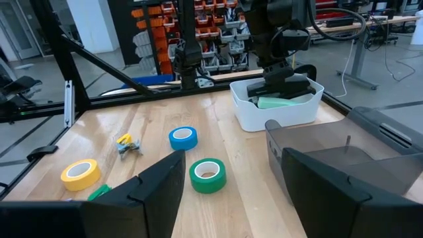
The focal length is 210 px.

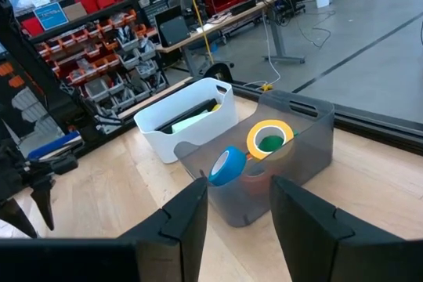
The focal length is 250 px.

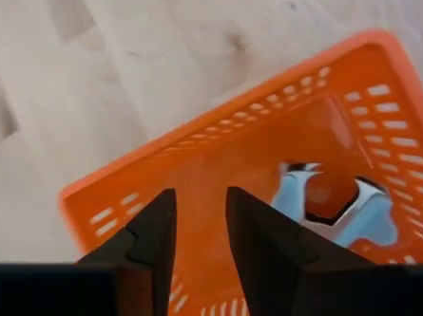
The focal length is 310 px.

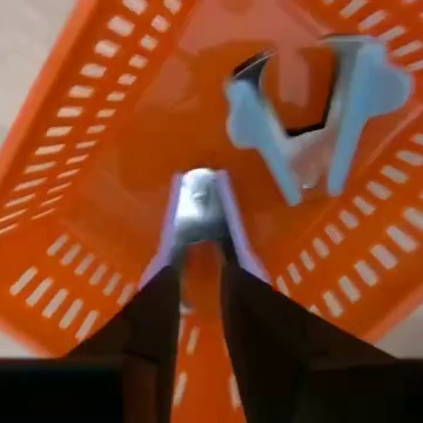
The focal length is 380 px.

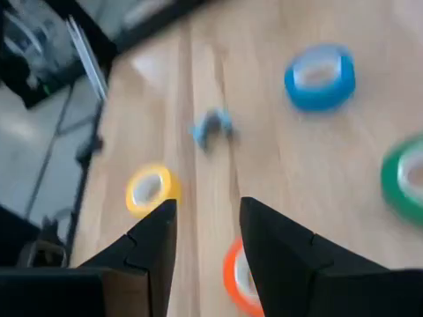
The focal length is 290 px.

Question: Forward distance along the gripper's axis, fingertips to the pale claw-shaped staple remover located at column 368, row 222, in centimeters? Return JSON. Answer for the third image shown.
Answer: {"answer_cm": 2.3}

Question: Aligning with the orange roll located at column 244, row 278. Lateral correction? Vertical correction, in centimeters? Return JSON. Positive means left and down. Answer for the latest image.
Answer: {"left_cm": -4.0, "down_cm": 10.8}

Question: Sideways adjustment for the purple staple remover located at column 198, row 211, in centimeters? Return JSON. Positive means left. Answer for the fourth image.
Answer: {"left_cm": -0.1}

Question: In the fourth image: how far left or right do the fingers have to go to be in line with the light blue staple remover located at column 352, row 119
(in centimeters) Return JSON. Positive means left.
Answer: {"left_cm": -5.3}

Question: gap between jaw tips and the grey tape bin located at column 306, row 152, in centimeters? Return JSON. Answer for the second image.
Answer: {"answer_cm": 23.3}

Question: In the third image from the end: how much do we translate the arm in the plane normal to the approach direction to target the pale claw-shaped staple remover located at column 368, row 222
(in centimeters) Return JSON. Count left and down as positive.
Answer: {"left_cm": -8.1, "down_cm": 2.6}

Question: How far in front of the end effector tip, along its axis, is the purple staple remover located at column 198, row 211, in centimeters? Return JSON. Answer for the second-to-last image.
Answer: {"answer_cm": 1.6}

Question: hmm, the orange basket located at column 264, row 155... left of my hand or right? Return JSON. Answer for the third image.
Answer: {"answer": "right"}

